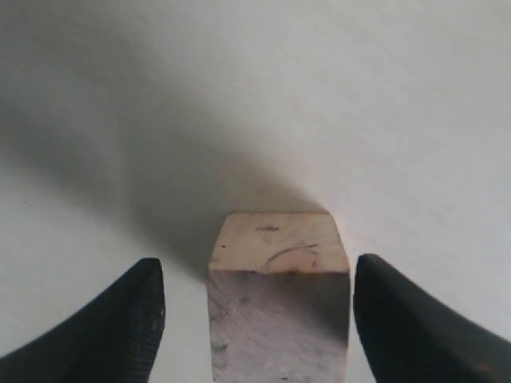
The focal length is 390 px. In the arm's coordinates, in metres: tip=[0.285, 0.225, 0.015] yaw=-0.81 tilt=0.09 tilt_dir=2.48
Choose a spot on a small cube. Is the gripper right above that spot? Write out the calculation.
Small cube: pixel (280, 295)
Where the gripper would land: (259, 286)
Gap right in the picture ≈ 0.007 m
Gap up in the picture ≈ 0.006 m, after correcting for the viewing angle (in raw pixels, the point is below the landing spot)
Picture right, in the arm's axes = (cos(yaw), sin(yaw)) = (cos(-0.81), sin(-0.81)) = (0.689, -0.724)
Picture up, in the arm's axes = (-sin(yaw), cos(yaw)) = (0.724, 0.689)
Move = gap right × picture right + gap up × picture up = 0.007 × (0.689, -0.724) + 0.006 × (0.724, 0.689) = (0.009, -0.001) m
New position = tip + move = (0.285, 0.225) + (0.009, -0.001) = (0.294, 0.224) m
Length of the move = √(0.009² + (-0.001)²) = 0.009 m
Lined up (within 0.02 m)? 0.009 < 0.02, so yes
